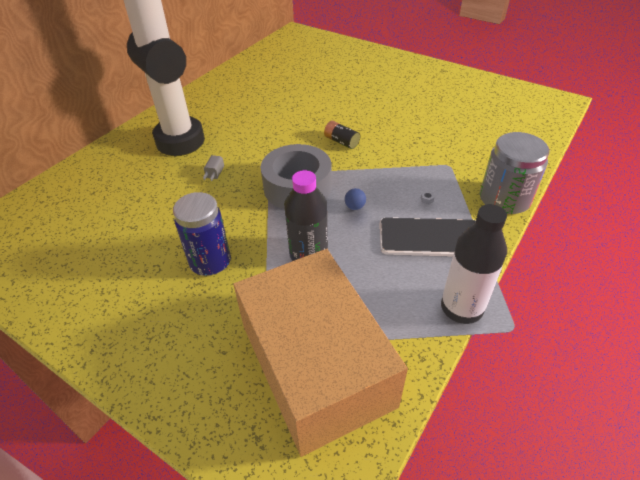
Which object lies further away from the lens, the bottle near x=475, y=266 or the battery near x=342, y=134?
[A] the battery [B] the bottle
A
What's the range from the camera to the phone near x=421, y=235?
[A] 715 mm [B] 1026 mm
A
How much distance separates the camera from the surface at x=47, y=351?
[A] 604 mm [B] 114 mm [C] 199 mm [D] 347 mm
A
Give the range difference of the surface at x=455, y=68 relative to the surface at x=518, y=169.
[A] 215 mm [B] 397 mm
B
